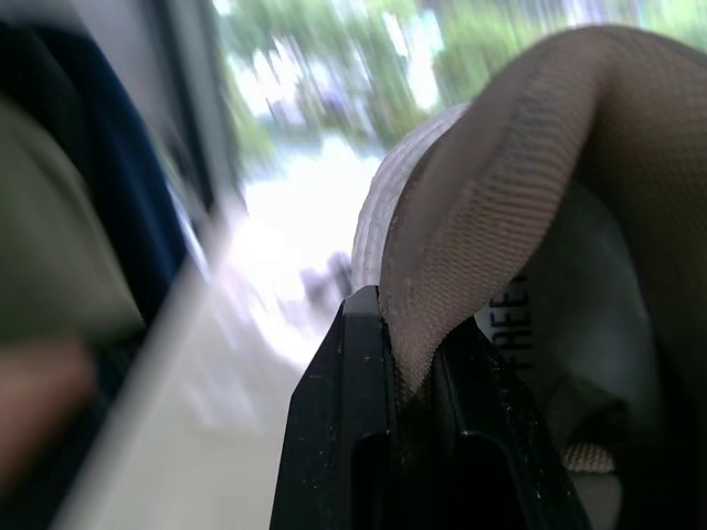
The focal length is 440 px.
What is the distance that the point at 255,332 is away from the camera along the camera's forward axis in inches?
16.17

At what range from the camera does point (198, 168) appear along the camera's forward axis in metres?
0.792

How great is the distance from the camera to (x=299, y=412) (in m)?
0.061

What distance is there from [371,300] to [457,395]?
25 mm

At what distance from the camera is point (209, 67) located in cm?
78.4

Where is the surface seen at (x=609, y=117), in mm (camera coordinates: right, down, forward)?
(35, -21, 61)

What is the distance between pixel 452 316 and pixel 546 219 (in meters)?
0.019

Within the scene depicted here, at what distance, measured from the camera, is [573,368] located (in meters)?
0.100

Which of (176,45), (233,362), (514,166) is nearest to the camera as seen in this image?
(514,166)

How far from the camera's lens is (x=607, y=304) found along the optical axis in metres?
0.100

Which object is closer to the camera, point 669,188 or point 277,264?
point 669,188

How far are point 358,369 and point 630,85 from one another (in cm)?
5.4

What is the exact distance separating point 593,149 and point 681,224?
17mm

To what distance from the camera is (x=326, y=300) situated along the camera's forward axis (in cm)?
44.1

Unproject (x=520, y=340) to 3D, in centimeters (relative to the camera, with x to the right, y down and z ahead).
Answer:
(3.9, 1.8, 10.2)

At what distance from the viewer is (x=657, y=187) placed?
61mm

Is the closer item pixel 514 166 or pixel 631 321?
pixel 514 166

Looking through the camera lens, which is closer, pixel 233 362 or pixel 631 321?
pixel 631 321

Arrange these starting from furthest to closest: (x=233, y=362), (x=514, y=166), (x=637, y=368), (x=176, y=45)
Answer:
(x=176, y=45) > (x=233, y=362) > (x=637, y=368) > (x=514, y=166)

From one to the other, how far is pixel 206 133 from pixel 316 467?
824mm

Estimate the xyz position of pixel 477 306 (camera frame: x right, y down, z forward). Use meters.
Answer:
(0.018, 0.006, 0.065)

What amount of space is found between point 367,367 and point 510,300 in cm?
5.4

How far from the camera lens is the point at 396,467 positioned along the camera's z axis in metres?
0.061
